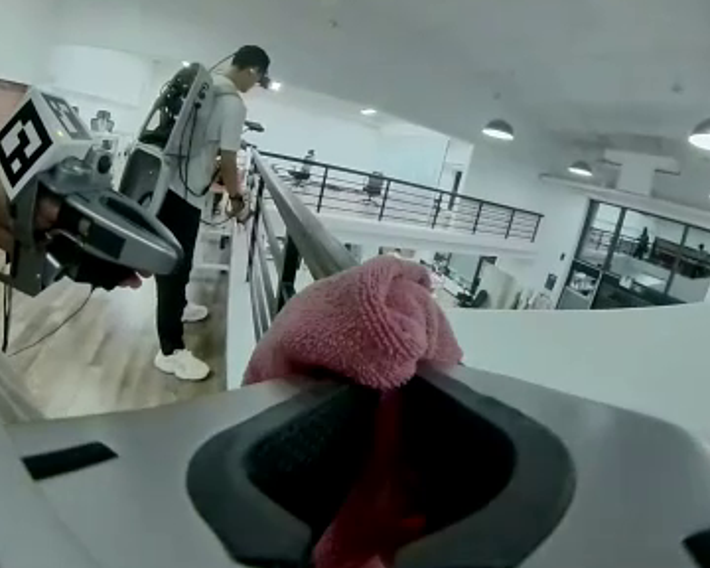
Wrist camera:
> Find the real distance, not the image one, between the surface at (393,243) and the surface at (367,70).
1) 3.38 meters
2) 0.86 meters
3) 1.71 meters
1
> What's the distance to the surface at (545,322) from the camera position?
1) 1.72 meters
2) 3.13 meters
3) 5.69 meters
1
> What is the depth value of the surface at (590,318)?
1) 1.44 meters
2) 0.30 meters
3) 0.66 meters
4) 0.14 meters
1
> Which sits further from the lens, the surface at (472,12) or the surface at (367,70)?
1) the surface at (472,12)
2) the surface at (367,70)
2
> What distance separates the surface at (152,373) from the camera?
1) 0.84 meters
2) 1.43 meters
2
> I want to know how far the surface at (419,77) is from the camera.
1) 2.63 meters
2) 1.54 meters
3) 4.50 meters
3
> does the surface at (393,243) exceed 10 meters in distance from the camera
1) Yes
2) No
2
